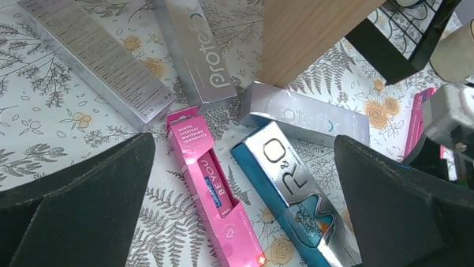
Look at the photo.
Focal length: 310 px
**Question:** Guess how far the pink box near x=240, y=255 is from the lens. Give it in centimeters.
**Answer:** 28.6 centimetres

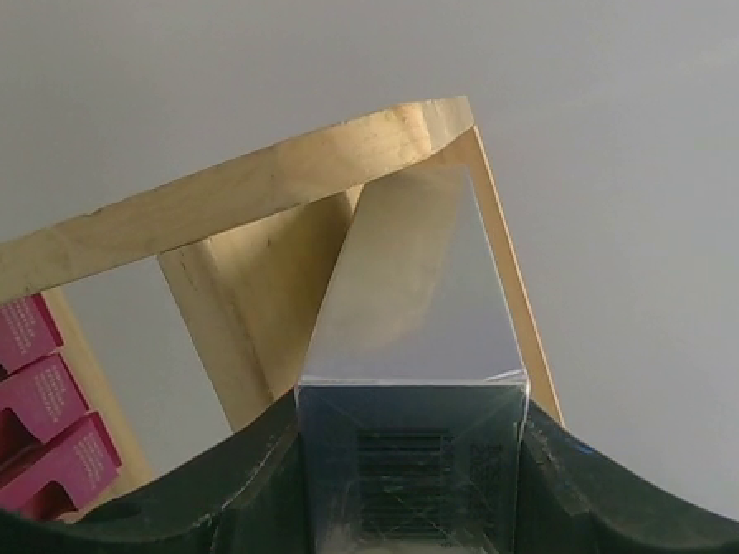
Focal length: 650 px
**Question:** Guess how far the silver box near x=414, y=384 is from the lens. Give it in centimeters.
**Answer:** 10.2 centimetres

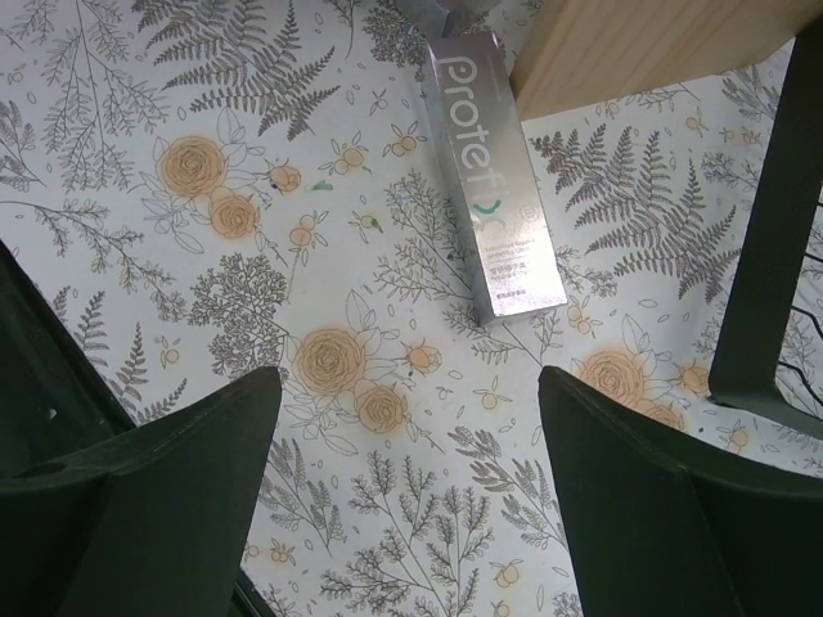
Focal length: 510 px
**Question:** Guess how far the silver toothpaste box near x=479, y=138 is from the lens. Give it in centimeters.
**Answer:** 28.6 centimetres

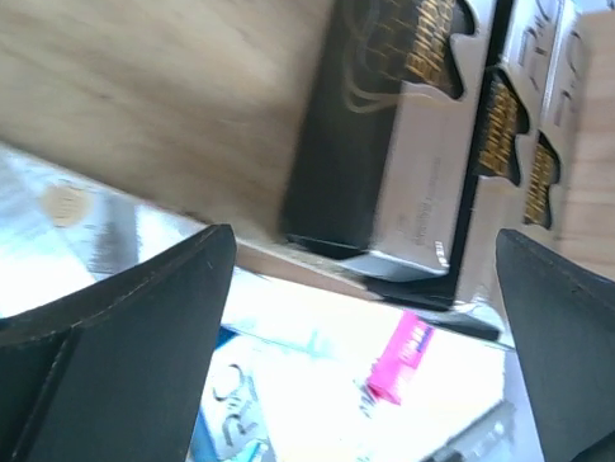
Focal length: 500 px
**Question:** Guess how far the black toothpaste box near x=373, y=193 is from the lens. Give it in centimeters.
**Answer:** 15.1 centimetres

